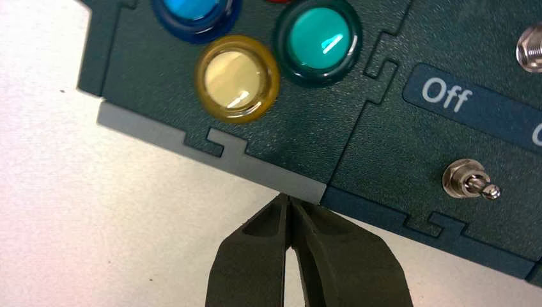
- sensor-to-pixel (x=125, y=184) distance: 8.5 inches
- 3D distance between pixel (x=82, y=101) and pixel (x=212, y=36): 6.0 inches
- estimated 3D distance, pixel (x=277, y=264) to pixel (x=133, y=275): 8.5 inches
